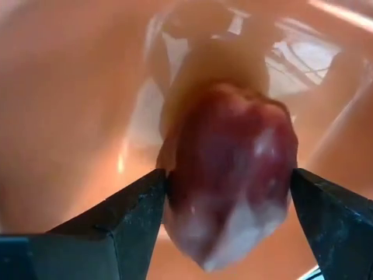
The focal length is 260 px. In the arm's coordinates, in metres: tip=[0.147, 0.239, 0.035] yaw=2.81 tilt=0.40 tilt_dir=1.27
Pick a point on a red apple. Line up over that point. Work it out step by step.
Red apple: pixel (232, 183)
Going straight down, the gripper lands at: (236, 184)
Offset right in the picture: about -0.004 m
Offset up in the picture: about 0.010 m
Picture right, in the arm's axes = (cos(yaw), sin(yaw)) = (cos(2.81), sin(2.81)) = (-0.946, 0.326)
Picture up, in the arm's axes = (-sin(yaw), cos(yaw)) = (-0.326, -0.946)
Move = offset right * picture right + offset up * picture up = -0.004 * (-0.946, 0.326) + 0.010 * (-0.326, -0.946) = (0.001, -0.011) m
Target = tip + move = (0.147, 0.239) + (0.001, -0.011) = (0.148, 0.228) m
Distance to move = sqrt(0.001^2 + (-0.011)^2) = 0.011 m
Lined up already (within 0.02 m)? 0.011 < 0.02, so yes
